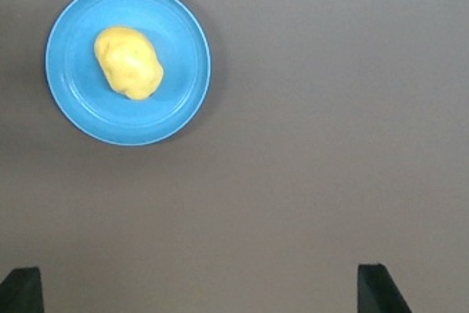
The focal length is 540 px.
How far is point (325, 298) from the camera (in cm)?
72.2
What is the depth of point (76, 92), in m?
0.663
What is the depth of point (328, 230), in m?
0.705
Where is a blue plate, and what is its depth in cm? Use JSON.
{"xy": [108, 115], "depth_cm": 66.7}
